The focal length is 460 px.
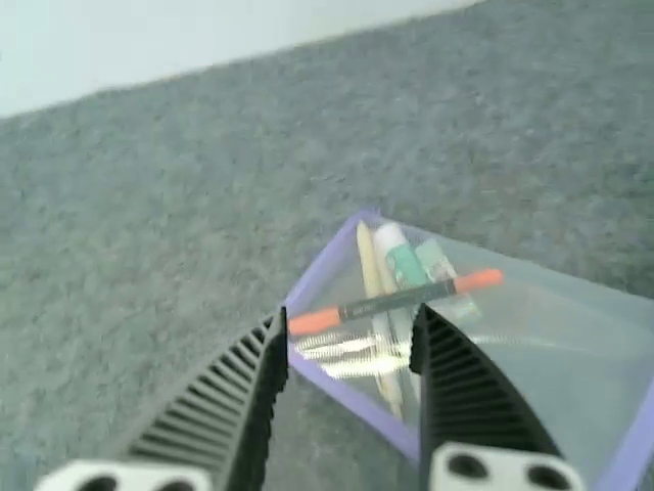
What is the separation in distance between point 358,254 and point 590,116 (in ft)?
0.797

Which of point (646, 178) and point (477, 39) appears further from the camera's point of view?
point (477, 39)

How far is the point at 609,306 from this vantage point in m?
0.317

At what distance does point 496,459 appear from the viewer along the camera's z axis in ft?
0.240

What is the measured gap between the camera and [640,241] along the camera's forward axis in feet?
1.115

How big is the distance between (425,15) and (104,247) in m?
0.388

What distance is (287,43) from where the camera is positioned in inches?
18.52

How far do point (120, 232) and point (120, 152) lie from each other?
87mm

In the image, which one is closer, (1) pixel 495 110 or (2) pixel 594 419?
(2) pixel 594 419

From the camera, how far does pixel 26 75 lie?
16.62 inches

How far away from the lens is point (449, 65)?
0.445 m

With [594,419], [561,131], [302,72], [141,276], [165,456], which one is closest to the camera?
[165,456]

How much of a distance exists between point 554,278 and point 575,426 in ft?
0.326

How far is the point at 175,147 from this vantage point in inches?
16.31

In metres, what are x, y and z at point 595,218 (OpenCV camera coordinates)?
(0.205, -0.021, 0.352)

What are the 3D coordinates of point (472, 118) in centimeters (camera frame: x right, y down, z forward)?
(13.1, -11.3, 41.0)

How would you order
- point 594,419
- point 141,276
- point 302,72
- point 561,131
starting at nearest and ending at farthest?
point 594,419
point 141,276
point 561,131
point 302,72

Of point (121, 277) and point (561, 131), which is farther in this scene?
point (561, 131)

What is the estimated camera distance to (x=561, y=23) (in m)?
0.466

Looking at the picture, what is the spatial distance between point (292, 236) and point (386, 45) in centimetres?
23.7

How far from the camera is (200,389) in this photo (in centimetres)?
9.6

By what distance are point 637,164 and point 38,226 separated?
0.490 meters

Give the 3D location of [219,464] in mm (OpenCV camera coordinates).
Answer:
(-18, 37, 78)
